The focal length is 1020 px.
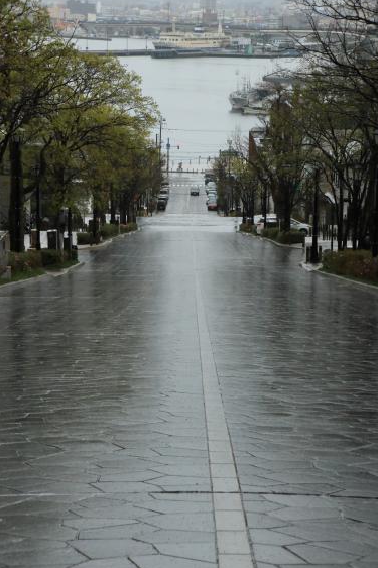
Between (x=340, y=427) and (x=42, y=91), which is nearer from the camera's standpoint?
(x=340, y=427)

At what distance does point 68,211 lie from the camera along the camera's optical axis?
183ft

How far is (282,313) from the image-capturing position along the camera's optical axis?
2114 centimetres

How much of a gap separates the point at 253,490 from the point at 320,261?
41622 millimetres

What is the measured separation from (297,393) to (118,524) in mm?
5063

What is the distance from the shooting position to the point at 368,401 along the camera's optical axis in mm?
10329

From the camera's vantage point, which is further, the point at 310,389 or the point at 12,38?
the point at 12,38

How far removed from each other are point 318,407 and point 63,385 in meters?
2.82

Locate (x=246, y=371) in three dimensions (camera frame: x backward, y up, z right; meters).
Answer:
(-12.11, -1.04, 0.68)

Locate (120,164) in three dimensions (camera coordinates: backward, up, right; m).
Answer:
(-54.82, 6.42, -3.70)

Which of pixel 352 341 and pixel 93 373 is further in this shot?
pixel 352 341

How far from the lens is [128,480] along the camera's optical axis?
6812 mm

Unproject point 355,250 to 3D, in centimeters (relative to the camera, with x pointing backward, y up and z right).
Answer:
(-4083, 134, 668)

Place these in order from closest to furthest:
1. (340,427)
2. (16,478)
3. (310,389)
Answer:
(16,478) → (340,427) → (310,389)

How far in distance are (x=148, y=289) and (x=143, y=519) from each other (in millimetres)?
22839

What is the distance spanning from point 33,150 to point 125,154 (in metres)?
4.76

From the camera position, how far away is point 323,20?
4651 centimetres

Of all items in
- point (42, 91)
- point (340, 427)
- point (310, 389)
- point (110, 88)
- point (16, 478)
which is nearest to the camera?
point (16, 478)

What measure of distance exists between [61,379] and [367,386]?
134 inches

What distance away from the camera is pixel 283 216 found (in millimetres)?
72126

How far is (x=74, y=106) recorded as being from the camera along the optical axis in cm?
4000

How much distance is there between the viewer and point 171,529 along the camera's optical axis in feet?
18.7

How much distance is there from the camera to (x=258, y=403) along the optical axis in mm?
9964
